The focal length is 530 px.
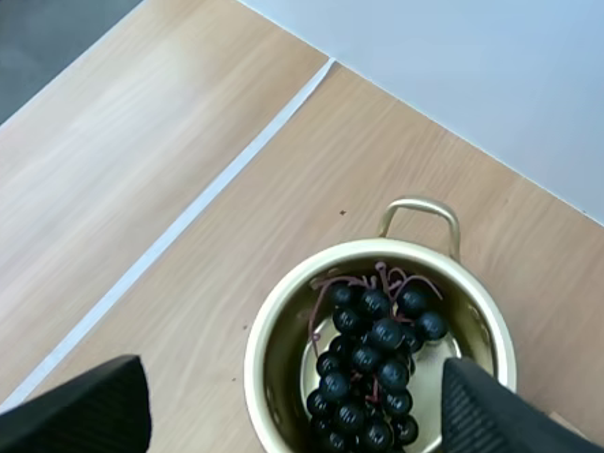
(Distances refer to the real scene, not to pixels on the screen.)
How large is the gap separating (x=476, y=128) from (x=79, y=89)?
1.264 ft

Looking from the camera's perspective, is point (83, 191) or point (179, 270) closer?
point (179, 270)

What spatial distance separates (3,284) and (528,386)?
17.09 inches

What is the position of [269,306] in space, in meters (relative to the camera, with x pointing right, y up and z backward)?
(-0.021, -0.052, -0.348)

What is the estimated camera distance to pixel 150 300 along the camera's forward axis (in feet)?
1.455

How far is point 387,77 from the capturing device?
0.463 metres

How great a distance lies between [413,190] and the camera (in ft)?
1.438

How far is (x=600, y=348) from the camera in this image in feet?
1.189

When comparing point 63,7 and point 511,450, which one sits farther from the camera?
point 63,7

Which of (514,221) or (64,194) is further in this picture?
(64,194)

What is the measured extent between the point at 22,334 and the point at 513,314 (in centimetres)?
39.2

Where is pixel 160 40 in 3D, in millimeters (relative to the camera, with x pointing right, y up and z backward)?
(-142, 188, -555)

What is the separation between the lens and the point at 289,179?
1.523 feet

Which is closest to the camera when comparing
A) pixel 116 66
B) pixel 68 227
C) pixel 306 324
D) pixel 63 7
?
pixel 306 324

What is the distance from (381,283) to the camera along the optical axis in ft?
1.203

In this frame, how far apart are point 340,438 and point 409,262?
0.399ft

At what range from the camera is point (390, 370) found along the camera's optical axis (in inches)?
12.99

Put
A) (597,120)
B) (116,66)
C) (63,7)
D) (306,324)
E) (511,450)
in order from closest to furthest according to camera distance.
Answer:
(511,450), (597,120), (306,324), (116,66), (63,7)

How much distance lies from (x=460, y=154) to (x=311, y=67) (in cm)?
16.6

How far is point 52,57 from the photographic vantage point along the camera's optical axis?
1574mm

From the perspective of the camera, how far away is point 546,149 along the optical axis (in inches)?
14.92

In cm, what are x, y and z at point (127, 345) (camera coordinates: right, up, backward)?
(-13.7, -9.5, -43.2)

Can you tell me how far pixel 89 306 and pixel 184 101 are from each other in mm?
206
